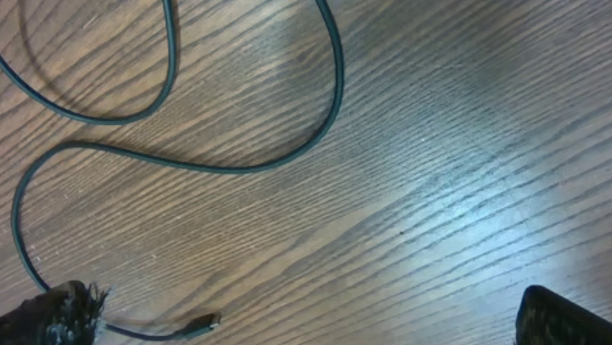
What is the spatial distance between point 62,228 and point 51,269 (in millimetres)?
46

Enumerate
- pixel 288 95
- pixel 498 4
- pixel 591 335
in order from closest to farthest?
pixel 591 335
pixel 498 4
pixel 288 95

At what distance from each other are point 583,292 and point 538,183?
0.260ft

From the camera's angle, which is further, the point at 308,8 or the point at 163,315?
the point at 163,315

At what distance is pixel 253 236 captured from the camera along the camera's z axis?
271 millimetres

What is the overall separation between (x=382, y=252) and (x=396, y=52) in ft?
0.394

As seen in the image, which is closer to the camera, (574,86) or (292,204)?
(574,86)

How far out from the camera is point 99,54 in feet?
0.752

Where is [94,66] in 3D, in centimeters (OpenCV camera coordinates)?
(-11.7, -5.9, 23.3)

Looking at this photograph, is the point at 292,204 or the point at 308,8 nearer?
the point at 308,8

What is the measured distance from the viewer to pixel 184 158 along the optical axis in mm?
252

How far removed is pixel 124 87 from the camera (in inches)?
9.30

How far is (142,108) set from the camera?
241mm

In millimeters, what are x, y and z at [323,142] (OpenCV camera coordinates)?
(9, -16, 229)

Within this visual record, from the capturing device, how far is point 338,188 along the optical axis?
241mm

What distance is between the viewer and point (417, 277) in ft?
0.858

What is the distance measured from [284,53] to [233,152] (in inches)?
2.60

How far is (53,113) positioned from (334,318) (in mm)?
220

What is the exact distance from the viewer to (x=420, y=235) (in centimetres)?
24.6

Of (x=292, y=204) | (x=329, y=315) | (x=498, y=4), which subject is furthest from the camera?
(x=329, y=315)

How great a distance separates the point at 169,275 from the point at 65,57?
0.517 feet

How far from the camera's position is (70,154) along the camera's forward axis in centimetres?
26.8

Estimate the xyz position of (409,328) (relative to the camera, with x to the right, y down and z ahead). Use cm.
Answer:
(6.8, 10.2, 28.4)
